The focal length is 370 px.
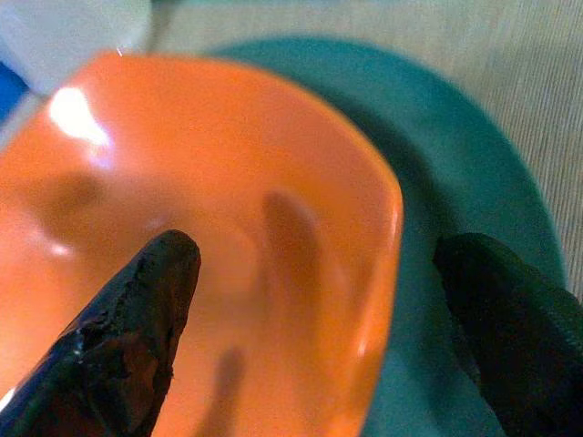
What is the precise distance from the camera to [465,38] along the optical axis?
177mm

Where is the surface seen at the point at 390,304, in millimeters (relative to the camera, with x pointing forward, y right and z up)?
(93, 25, -23)

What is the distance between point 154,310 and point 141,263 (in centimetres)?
1.1

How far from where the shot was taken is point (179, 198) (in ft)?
0.559

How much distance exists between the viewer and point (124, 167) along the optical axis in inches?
6.62

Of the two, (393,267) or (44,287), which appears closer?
(393,267)

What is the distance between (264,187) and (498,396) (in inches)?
3.94

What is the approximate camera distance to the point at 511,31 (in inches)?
6.74

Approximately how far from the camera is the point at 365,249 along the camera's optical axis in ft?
0.328

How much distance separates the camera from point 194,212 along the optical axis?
0.170 meters

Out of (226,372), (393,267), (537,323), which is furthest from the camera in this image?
(226,372)

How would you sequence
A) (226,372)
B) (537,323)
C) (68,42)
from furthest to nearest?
(68,42) > (226,372) > (537,323)

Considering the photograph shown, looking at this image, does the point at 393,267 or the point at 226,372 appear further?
the point at 226,372

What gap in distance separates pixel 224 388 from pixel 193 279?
0.209ft

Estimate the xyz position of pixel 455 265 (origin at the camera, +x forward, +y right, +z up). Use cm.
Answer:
(9.0, 4.0, -1.2)

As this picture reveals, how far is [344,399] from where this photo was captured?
0.086 metres

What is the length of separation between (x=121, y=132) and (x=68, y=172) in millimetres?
31

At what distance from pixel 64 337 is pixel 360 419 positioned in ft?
0.207

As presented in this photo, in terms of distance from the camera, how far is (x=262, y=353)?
13.6 centimetres

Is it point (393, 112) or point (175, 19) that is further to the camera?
point (175, 19)

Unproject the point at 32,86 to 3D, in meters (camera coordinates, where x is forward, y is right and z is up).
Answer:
(0.248, -0.175, 0.086)

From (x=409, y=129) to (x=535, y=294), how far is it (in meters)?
0.093

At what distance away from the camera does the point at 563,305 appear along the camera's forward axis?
0.065 m
